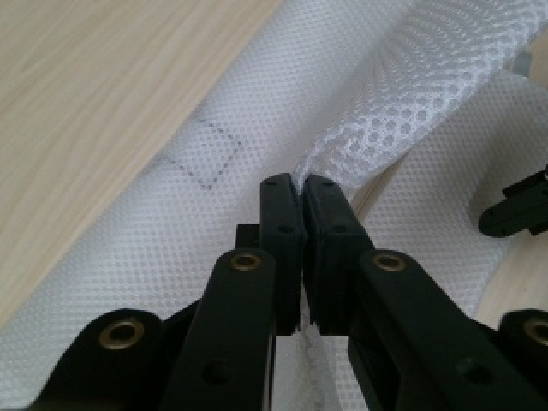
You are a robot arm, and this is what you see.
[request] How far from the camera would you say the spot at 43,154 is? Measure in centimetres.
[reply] Maybe 22.9 cm.
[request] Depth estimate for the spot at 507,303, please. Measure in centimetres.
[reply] That's 19.7 cm.
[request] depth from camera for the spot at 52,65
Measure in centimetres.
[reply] 25.0 cm or so.
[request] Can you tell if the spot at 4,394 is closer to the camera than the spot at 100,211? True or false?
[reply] True
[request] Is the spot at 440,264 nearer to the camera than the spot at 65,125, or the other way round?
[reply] The nearer one is the spot at 440,264.
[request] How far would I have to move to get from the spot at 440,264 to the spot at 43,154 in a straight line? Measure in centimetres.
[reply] It's about 24.3 cm.
